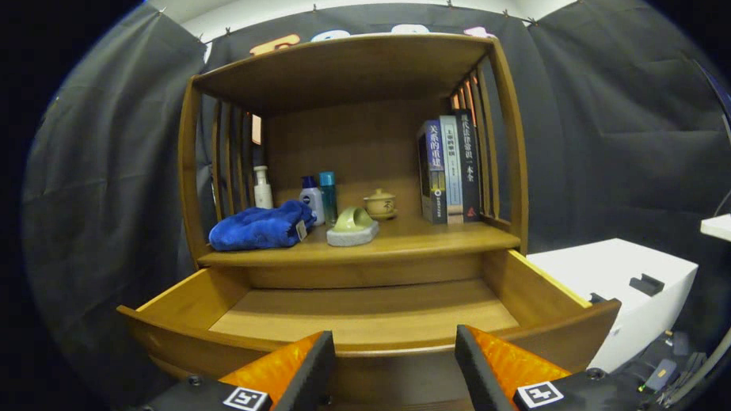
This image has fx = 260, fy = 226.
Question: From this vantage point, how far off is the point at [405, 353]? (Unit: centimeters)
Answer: 13.0 cm

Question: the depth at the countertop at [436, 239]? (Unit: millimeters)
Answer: 398 mm

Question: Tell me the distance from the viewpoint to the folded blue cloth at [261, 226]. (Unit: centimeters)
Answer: 42.6 cm

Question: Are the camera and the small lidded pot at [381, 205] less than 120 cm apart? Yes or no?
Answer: Yes

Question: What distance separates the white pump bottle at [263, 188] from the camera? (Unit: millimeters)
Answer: 640 mm

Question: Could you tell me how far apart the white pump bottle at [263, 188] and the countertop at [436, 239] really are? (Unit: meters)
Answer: 0.465 m

